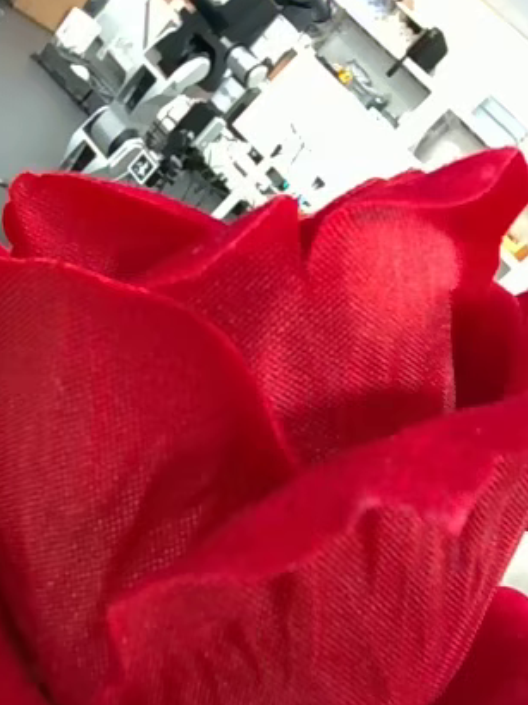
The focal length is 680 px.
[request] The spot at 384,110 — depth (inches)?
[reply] 211.0
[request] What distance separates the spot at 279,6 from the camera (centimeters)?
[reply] 224.7
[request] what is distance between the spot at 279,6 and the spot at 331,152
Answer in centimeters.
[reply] 220.9
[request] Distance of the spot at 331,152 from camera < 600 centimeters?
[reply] Yes.
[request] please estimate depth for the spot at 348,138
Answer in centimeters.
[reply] 457.3
